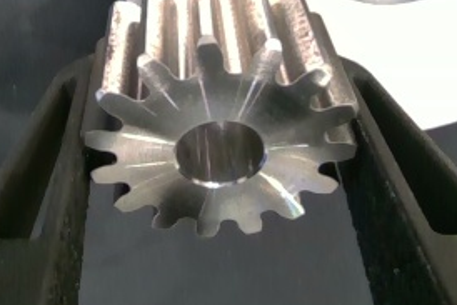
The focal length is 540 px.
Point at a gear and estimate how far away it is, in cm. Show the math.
Pixel: (227, 95)
Edge pixels: (103, 73), (347, 124)
Span in the image = sqrt((347 - 103)^2 + (124 - 73)^2) = 249 px
Actual span: about 4.3 cm
Depth = focal length * actual span / span in the image = 540 * 4.3 / 249 = 9.3 cm
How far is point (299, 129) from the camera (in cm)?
9.4
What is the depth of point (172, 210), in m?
0.11
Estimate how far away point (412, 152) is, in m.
0.09
